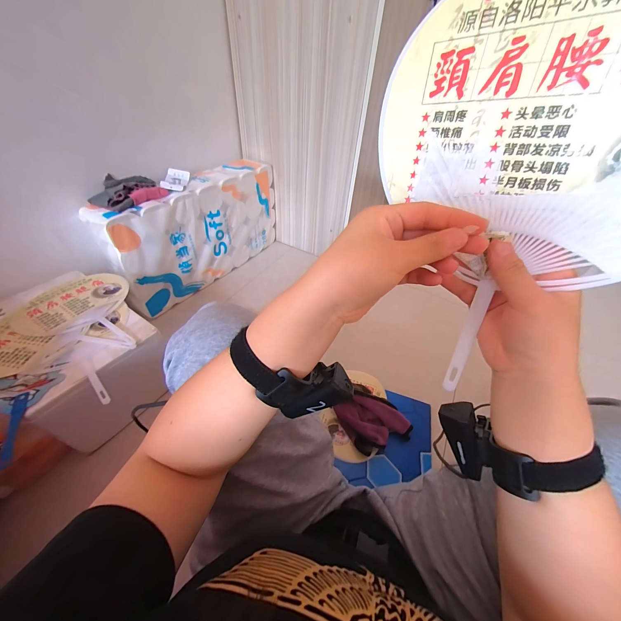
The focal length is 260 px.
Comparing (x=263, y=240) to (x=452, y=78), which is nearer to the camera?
(x=452, y=78)

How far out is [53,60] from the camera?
58.6 cm

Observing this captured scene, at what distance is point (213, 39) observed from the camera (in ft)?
2.720

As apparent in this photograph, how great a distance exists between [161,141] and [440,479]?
1133mm

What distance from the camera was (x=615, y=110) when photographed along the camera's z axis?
152 millimetres

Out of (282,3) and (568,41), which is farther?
(282,3)

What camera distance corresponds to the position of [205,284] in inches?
38.00

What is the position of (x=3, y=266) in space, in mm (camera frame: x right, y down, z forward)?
(-701, -101, 600)

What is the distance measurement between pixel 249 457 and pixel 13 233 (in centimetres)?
72.5

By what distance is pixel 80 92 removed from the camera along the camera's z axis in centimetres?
63.8

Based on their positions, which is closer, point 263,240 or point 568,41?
point 568,41

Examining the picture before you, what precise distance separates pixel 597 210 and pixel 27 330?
0.849 meters

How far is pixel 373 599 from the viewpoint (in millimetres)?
178

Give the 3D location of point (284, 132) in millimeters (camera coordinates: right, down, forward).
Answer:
(-92, -624, 923)

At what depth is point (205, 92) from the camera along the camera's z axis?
89.6 centimetres

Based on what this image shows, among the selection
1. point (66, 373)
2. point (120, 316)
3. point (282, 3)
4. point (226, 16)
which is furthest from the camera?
point (226, 16)

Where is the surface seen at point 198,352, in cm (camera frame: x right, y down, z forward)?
(-12.4, 4.7, 29.1)

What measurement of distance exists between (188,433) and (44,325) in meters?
0.564

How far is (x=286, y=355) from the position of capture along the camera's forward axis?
0.199 meters

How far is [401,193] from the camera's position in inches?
9.30

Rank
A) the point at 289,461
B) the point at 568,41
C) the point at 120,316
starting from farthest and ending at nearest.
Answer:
the point at 120,316
the point at 289,461
the point at 568,41

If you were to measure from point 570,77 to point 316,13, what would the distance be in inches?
32.51

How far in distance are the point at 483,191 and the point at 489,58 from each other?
81 mm
